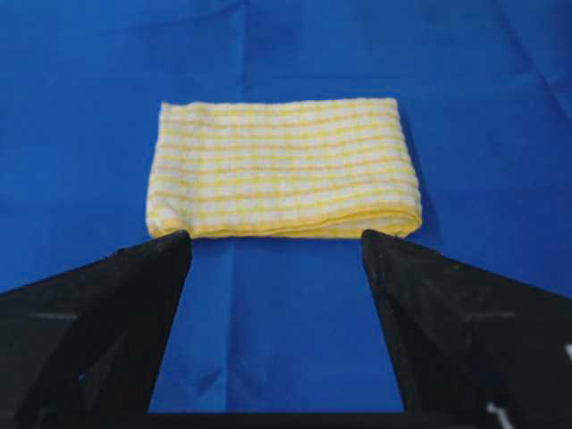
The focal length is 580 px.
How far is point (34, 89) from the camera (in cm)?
51.1
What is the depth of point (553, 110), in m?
0.482
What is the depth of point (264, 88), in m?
0.508
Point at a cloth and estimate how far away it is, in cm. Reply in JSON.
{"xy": [305, 169], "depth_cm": 42.0}
